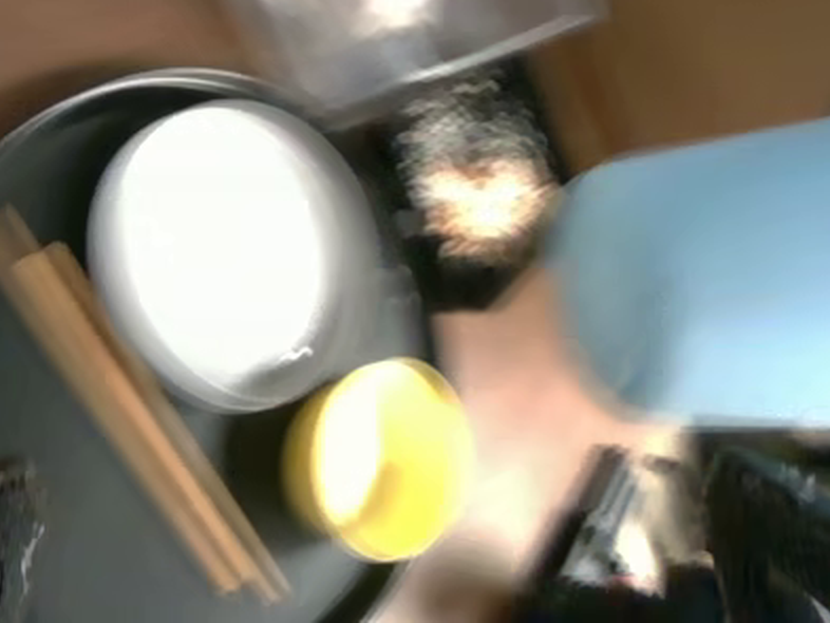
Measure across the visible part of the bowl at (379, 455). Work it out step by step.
Actual size ≈ 12.6 cm
Opposite edges: (304, 404), (461, 503)
Size in the image = √((461 - 304)² + (503 - 404)²) = 186 px
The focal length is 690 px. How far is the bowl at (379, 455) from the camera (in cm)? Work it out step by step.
Depth = focal length × actual size / size in the image = 690 × 12.6 / 186 = 46.7 cm
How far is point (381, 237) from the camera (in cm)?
52.9
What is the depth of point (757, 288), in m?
0.132
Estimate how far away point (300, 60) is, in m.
0.506
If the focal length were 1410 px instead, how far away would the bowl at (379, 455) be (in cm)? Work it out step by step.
Depth = focal length × actual size / size in the image = 1410 × 12.6 / 186 = 95.5 cm
